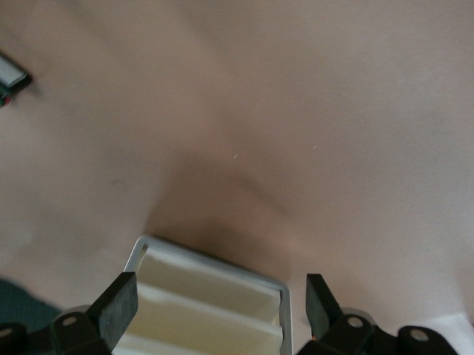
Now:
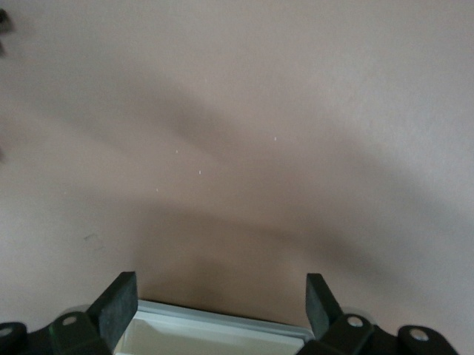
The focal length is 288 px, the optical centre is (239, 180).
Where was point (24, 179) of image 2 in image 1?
[61, 118]
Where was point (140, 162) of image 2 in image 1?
[181, 133]
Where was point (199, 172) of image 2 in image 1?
[235, 155]
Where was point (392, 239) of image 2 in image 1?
[381, 244]
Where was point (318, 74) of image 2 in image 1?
[379, 102]
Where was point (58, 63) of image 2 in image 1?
[117, 17]
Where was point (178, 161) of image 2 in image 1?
[218, 141]
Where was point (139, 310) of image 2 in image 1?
[152, 246]
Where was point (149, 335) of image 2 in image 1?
[157, 266]
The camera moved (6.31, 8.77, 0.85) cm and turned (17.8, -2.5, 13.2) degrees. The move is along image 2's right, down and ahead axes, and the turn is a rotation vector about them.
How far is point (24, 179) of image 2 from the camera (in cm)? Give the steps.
Same point in image 1: (61, 118)
Lens distortion: small
With the camera's turn undone = (61, 118) rotated by (-17.8, 2.5, -13.2) degrees = (78, 248)
Shift in y = 248 - 179 = 69 px
Pixels from centre = 248 - 180 = 68 px
Depth = (focal length × move down - pixels from centre × move ahead) / shift = (288 × 8.77 - 68 × 0.85) / 69 = (2525.76 - 57.8) / 69 = 2467.96 / 69 = 35.8 cm
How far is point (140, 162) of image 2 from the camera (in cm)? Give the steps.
Same point in image 1: (181, 133)
Lens distortion: small
With the camera's turn undone = (181, 133) rotated by (-17.8, 2.5, -13.2) degrees = (195, 236)
Shift in y = 236 - 162 = 74 px
Pixels from centre = 236 - 180 = 56 px
Depth = (focal length × move down - pixels from centre × move ahead) / shift = (288 × 8.77 - 56 × 0.85) / 74 = (2525.76 - 47.6) / 74 = 2478.16 / 74 = 33.5 cm
